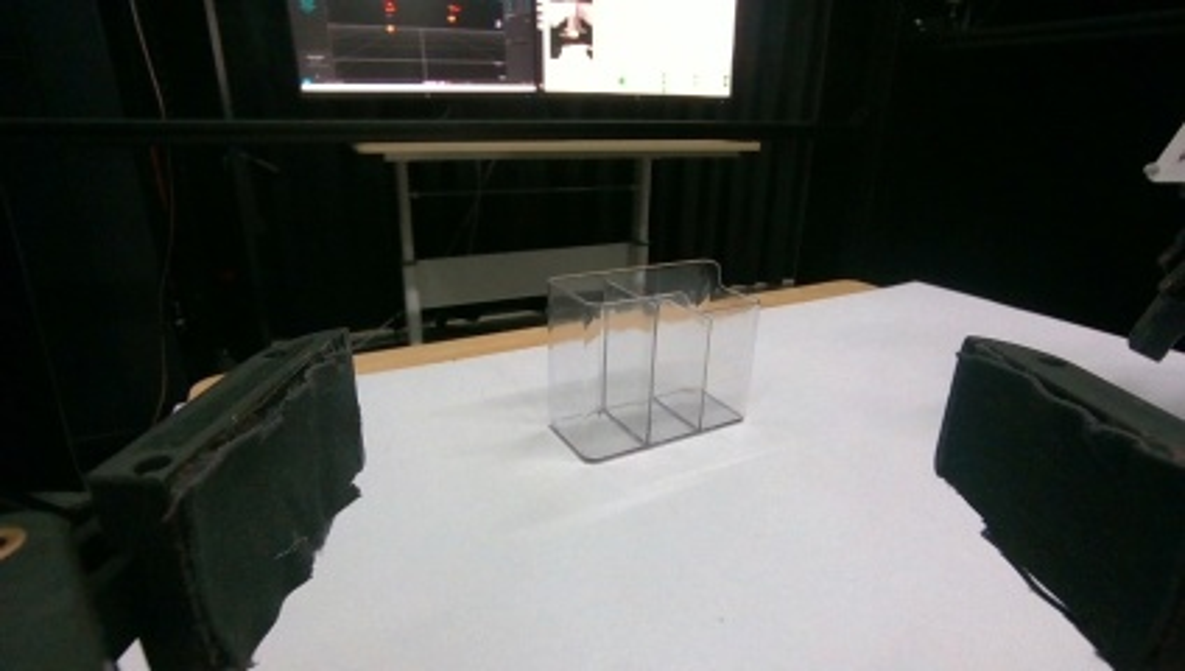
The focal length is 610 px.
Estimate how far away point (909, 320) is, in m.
0.634
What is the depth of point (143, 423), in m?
1.296
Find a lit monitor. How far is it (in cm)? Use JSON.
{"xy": [515, 43], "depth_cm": 165.2}
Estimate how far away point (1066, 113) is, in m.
1.183
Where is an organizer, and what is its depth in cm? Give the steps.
Pixel: (649, 373)
Edge pixels: (548, 372), (754, 348)
Size in pixels = √((754 - 548)² + (372 - 348)²) = 207 px
True size ≈ 13.6 cm
Distance = focal length × true size / size in pixels = 610 × 13.6 / 207 = 40.1 cm
